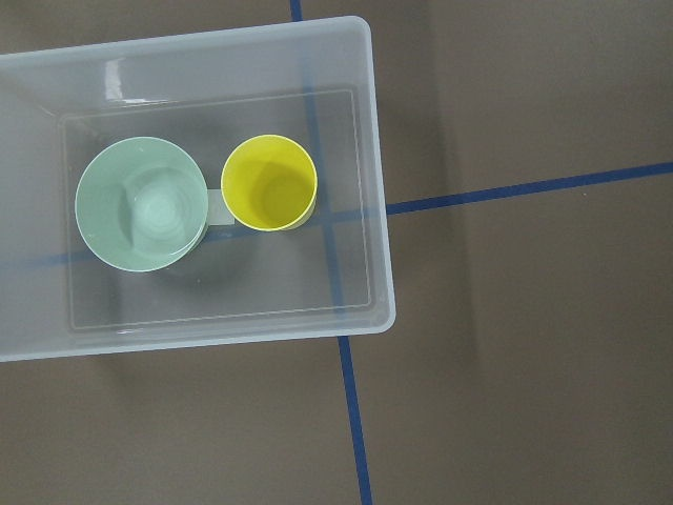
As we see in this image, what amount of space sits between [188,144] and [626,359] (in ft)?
1.50

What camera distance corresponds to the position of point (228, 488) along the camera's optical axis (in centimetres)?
45.4

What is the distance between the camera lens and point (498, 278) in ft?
1.49

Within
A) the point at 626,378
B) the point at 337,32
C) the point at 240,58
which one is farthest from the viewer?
the point at 626,378

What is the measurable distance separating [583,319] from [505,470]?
155 millimetres

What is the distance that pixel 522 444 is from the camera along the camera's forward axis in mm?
444

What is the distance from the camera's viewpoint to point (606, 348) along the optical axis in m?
0.45

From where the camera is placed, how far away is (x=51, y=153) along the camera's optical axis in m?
0.47

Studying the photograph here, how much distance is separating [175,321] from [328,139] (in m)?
0.23

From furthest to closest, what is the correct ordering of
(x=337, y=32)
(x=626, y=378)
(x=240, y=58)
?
(x=626, y=378)
(x=240, y=58)
(x=337, y=32)

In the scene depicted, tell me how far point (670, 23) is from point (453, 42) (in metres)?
0.20

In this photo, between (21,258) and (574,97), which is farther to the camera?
(574,97)

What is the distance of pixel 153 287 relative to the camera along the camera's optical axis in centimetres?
47.1

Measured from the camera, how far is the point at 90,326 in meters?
0.47

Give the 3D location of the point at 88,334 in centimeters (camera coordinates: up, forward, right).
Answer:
(-7.5, 46.7, -23.7)

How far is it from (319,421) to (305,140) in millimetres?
266

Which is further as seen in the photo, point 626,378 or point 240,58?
point 626,378

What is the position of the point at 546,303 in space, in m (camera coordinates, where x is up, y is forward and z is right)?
(-0.044, 0.450, 0.193)

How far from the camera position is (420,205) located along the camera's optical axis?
0.46 m

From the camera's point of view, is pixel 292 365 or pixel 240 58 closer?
pixel 240 58

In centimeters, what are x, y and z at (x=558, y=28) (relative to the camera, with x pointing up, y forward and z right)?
(21.6, 46.5, 21.2)

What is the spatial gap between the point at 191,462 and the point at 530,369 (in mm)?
325

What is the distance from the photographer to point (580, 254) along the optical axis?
0.45 meters
